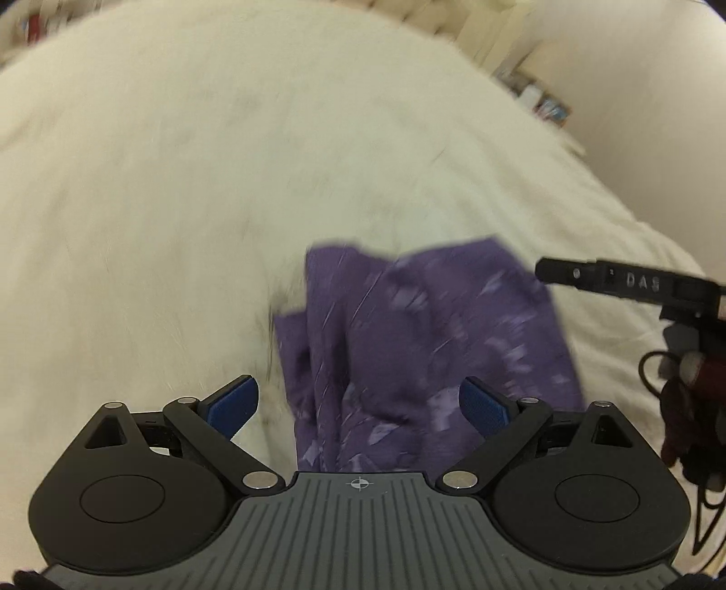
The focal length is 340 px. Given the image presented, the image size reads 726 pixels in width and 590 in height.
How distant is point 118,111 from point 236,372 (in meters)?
0.407

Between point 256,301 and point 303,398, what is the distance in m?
0.081

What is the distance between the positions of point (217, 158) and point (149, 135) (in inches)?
4.19

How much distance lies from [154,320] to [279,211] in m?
0.152

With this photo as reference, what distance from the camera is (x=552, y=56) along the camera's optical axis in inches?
38.28

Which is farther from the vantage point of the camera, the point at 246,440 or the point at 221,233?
the point at 221,233

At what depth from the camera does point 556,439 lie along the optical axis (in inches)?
3.19

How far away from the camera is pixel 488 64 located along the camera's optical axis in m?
1.079

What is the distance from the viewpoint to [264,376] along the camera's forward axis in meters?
0.209

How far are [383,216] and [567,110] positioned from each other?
4.725 ft

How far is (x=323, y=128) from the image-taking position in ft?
1.310

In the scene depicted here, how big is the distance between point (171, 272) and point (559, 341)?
0.308 meters

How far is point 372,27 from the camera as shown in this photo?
2.623 feet

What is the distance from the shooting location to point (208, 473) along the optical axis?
61mm

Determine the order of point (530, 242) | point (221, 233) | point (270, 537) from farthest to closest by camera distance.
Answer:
1. point (530, 242)
2. point (221, 233)
3. point (270, 537)

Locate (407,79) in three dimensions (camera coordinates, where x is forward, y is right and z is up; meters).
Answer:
(0.609, 0.082, 0.491)

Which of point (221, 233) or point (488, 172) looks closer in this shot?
point (221, 233)

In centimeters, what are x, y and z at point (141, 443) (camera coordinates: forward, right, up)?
(6.5, -5.7, -3.4)

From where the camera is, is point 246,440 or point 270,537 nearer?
point 270,537

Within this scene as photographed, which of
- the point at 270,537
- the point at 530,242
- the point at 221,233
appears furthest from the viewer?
the point at 530,242

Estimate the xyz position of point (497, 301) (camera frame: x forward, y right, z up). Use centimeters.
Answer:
(24.2, 9.6, 0.3)

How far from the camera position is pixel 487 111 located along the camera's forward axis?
0.631 metres

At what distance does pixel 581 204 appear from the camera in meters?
0.465
